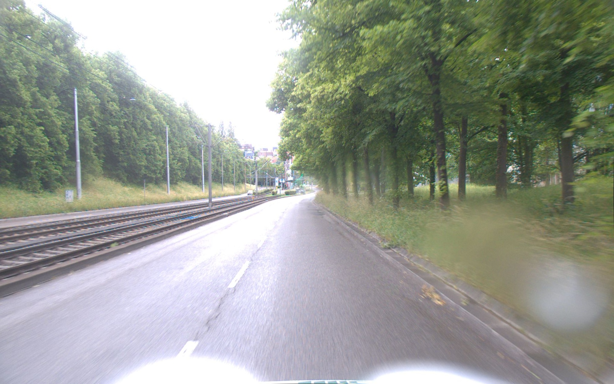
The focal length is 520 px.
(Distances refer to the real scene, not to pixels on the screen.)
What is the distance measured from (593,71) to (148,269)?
62.1ft

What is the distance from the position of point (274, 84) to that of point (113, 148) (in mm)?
46755

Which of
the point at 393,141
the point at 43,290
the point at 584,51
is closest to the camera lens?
the point at 584,51

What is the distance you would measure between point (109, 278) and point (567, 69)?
1722cm

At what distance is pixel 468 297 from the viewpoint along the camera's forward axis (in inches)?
273

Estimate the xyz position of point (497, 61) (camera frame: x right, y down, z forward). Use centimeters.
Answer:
(313, -203, 869)

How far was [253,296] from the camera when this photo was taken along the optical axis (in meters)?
7.52

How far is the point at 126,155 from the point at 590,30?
68.2m

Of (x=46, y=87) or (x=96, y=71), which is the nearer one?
(x=46, y=87)

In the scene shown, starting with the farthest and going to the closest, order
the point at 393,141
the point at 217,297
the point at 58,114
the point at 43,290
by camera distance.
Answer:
the point at 58,114 > the point at 393,141 > the point at 43,290 > the point at 217,297

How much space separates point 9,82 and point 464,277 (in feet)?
129

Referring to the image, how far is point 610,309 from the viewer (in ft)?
13.6

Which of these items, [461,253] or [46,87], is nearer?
[461,253]

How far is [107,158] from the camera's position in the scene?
64.7 m

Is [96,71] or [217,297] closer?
[217,297]

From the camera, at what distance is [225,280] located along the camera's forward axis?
8831 millimetres

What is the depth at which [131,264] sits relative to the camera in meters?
10.5

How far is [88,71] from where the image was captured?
52.3 meters

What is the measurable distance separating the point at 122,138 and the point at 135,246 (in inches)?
2213

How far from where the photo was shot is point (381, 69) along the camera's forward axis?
44.1 ft

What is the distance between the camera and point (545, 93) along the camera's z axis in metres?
20.3

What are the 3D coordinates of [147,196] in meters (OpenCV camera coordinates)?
(-20.75, 0.90, 65.18)

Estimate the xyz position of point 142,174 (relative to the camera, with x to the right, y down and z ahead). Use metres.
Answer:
(-22.53, -1.86, 68.72)
